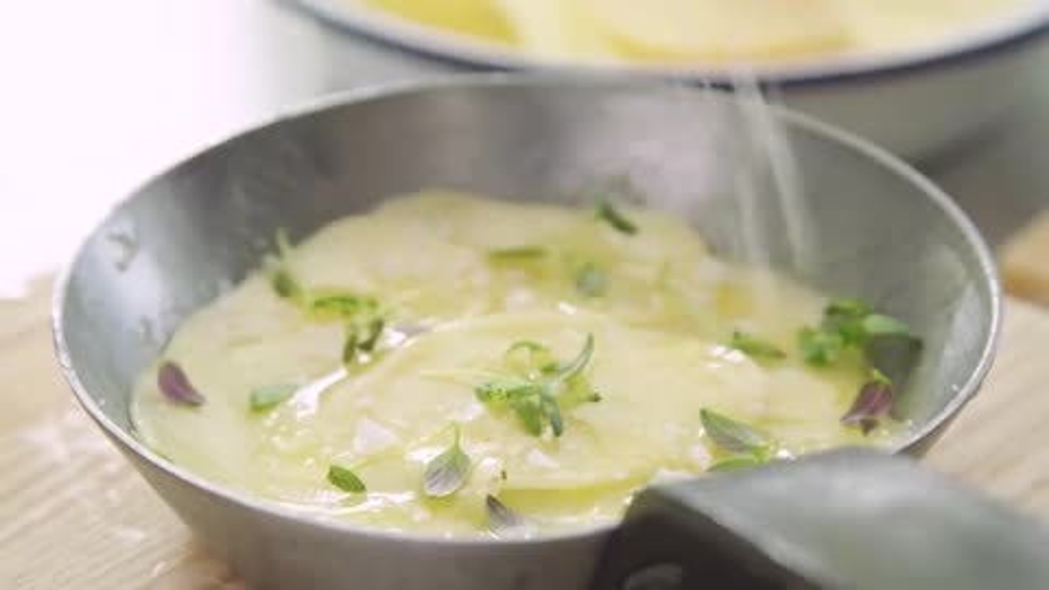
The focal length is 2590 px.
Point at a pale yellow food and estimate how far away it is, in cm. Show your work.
Pixel: (473, 344)
Edges: (138, 390), (853, 363)
Size in the image = √((853 − 138)² + (390 − 363)²) = 716 px
Actual size ≈ 12.2 cm
Distance = focal length × actual size ÷ size in the image = 2590 × 12.2 ÷ 716 = 44.1 cm
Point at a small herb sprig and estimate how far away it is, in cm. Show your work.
Pixel: (875, 348)
Edges: (835, 300), (890, 411)
Size in the image = √((890 − 835)² + (411 − 300)²) = 124 px
Actual size ≈ 2.2 cm
Distance = focal length × actual size ÷ size in the image = 2590 × 2.2 ÷ 124 = 46.0 cm
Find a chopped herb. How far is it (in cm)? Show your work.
Pixel: (543, 387)
Edges: (484, 403), (588, 363)
Size in the image = √((588 − 484)² + (403 − 363)²) = 111 px
Actual size ≈ 1.8 cm
Distance = focal length × actual size ÷ size in the image = 2590 × 1.8 ÷ 111 = 42.0 cm
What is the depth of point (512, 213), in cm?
50.4
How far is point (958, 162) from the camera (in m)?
0.617
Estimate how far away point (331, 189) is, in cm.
50.1
